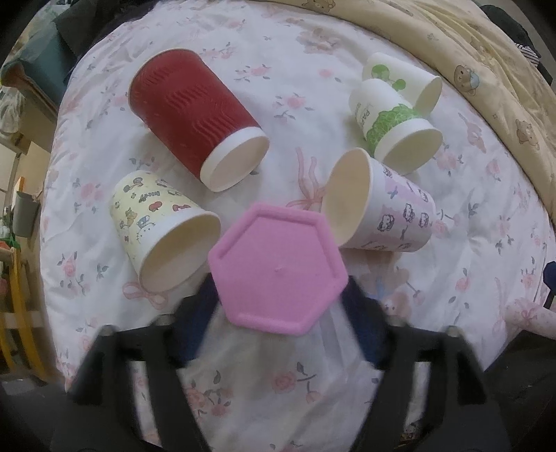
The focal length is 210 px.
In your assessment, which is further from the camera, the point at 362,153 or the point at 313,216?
the point at 362,153

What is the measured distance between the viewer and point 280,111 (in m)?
0.198

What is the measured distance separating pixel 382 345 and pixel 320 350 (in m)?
0.097

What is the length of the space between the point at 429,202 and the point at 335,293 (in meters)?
0.109

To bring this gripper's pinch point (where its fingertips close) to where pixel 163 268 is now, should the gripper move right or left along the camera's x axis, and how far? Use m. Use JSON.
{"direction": "left", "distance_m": 0.078}

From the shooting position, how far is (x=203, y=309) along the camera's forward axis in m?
0.080

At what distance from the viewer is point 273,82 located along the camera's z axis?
21.1 cm

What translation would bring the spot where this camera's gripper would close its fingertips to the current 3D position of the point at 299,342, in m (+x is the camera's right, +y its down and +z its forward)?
(0.016, 0.058, 0.017)

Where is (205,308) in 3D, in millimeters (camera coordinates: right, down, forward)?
(-31, 36, 82)

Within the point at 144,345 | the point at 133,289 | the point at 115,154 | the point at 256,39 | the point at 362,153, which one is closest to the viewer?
the point at 144,345

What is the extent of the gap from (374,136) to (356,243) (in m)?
0.097

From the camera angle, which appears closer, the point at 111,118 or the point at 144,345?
the point at 144,345

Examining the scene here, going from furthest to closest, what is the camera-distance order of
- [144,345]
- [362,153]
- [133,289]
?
[133,289] → [362,153] → [144,345]

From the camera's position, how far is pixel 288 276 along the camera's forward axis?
0.075 metres

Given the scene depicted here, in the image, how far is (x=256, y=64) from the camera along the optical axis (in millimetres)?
220

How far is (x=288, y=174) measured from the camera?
0.181 m

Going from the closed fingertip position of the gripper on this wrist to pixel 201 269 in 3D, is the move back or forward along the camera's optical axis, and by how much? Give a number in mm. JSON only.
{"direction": "forward", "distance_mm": 30}

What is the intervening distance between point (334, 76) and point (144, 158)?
241 mm

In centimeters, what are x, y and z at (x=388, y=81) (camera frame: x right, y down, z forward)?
(11.5, -14.9, 16.8)

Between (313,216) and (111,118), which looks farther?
(111,118)

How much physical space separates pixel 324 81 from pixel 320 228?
22.2cm

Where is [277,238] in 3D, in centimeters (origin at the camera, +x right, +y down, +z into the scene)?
(-0.1, 0.6, 7.8)

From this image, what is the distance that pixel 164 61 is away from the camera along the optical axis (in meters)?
0.122

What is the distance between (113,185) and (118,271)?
9.0 centimetres

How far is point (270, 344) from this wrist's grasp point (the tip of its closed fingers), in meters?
0.062

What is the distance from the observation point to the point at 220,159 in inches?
5.00

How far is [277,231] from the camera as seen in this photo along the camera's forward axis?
0.258 ft
